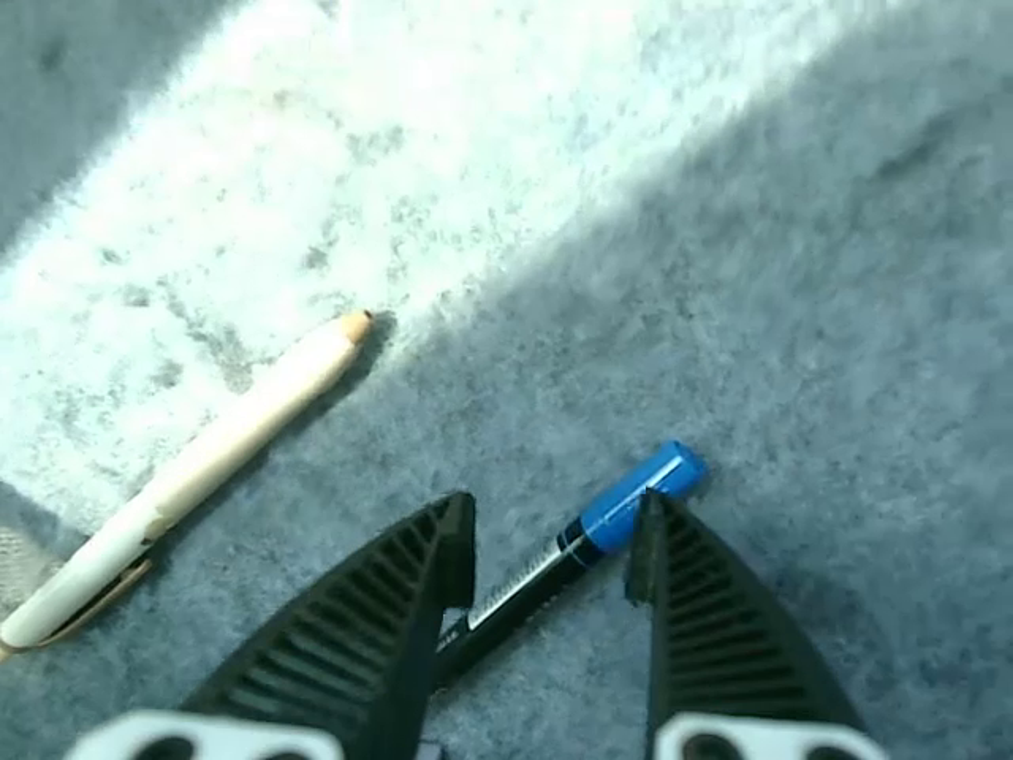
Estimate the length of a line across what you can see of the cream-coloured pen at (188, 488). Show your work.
Physical size ≈ 1.2 cm
Edges: (164, 464), (202, 502)
Size in the image = √((202 − 164)² + (502 − 464)²) = 54 px
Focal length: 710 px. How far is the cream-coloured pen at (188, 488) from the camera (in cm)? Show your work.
Depth = focal length × physical size / size in the image = 710 × 1.2 / 54 = 15.8 cm
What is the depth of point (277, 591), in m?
0.173
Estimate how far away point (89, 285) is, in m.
0.162
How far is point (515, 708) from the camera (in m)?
0.168
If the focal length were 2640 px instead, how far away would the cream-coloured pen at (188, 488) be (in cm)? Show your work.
Depth = focal length × physical size / size in the image = 2640 × 1.2 / 54 = 58.7 cm
